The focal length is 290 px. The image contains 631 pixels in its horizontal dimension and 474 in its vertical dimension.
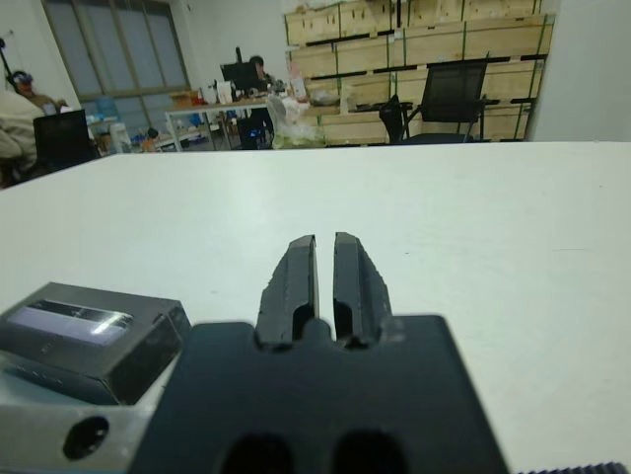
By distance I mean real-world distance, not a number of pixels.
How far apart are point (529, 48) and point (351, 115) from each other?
1295 millimetres

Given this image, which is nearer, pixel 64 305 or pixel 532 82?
pixel 64 305

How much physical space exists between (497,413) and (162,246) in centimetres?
30.8

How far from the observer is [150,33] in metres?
4.103

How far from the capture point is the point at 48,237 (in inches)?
13.91

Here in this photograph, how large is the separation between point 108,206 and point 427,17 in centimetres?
264.6

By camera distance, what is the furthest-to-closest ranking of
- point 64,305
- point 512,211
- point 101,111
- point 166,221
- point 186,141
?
point 186,141 > point 101,111 > point 166,221 > point 512,211 > point 64,305

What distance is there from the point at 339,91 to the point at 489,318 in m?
2.826

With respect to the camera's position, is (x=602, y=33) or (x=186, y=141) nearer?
(x=602, y=33)

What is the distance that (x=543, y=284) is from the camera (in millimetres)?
195

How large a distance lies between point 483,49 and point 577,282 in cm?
256.9

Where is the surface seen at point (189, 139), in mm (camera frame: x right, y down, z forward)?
(-1934, -1617, 4167)

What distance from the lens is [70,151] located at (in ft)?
6.209

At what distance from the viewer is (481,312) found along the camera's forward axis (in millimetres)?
179

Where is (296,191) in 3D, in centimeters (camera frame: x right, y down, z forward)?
(-4.1, -8.8, 41.2)

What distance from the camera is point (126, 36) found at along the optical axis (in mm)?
3836

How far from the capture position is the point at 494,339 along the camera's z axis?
6.33 inches

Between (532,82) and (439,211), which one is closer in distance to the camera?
(439,211)

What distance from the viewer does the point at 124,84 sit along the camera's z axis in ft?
12.838

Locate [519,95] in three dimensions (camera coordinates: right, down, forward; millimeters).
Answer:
(1412, -1151, 2114)

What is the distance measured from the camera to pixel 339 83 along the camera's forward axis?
8.386ft

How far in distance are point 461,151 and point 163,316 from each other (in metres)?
0.517

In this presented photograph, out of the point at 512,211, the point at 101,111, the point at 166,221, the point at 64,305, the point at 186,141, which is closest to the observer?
the point at 64,305
